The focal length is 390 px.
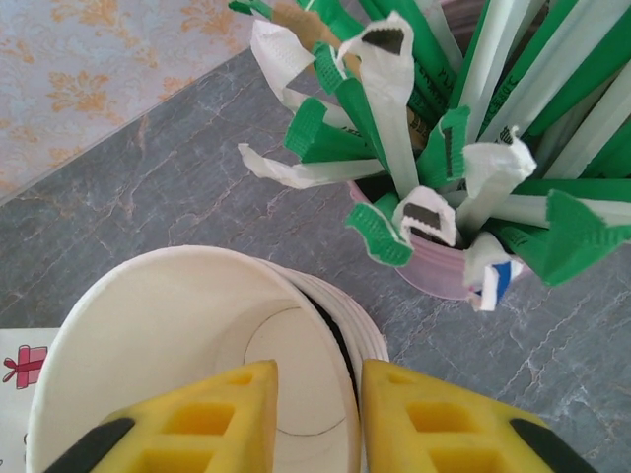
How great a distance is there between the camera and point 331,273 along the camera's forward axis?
291mm

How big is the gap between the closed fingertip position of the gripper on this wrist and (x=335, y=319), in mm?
17

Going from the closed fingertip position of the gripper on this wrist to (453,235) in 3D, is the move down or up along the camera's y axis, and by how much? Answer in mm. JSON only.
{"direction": "up", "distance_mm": 35}

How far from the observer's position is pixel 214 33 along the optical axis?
1.157ft

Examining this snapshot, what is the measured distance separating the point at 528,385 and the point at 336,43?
9.43 inches

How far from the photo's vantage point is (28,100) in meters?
0.34

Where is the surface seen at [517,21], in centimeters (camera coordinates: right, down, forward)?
(5.6, -6.0, 10.7)

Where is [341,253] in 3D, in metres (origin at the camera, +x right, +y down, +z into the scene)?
(0.017, 0.015, 0.292)

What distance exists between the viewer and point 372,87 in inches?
3.08

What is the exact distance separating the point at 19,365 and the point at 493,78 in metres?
0.37

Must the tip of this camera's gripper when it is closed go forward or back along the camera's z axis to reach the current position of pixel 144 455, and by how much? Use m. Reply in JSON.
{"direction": "back", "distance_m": 0.036}

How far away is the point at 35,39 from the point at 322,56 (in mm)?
324

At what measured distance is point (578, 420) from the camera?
0.23 m

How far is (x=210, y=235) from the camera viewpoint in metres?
0.32

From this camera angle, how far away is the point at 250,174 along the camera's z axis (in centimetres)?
32.8

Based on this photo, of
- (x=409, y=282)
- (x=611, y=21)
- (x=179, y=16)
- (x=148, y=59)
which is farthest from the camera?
(x=148, y=59)

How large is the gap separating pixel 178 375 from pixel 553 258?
127 millimetres

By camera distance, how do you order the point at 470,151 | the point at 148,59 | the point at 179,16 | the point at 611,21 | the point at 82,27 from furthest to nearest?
1. the point at 148,59
2. the point at 179,16
3. the point at 82,27
4. the point at 611,21
5. the point at 470,151

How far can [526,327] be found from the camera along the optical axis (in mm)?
250

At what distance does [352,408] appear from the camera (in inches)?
3.24

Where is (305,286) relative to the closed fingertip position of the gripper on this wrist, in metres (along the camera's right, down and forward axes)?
(-0.004, -0.021, 0.010)

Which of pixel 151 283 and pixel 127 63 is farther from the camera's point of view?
pixel 127 63

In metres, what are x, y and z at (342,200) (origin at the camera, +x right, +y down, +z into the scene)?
(0.018, -0.026, 0.302)

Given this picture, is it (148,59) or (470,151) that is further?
(148,59)

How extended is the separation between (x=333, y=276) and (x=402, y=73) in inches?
9.02

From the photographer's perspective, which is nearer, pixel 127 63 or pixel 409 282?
pixel 409 282

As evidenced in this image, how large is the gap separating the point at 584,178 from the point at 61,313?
39.8 cm
